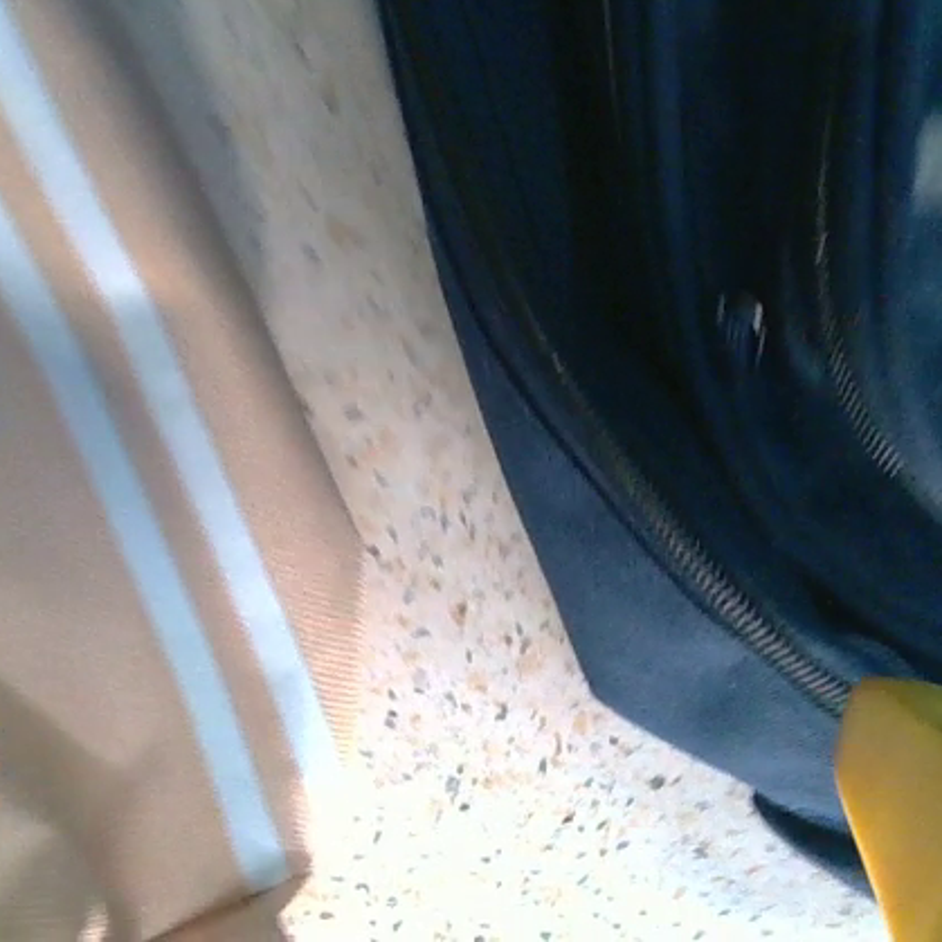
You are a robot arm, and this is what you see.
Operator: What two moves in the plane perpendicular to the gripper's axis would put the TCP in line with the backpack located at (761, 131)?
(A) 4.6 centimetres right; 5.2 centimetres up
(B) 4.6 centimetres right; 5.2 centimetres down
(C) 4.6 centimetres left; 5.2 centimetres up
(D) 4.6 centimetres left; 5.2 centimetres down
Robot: (A)
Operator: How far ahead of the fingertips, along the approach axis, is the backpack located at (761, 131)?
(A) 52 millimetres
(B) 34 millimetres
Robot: (A)
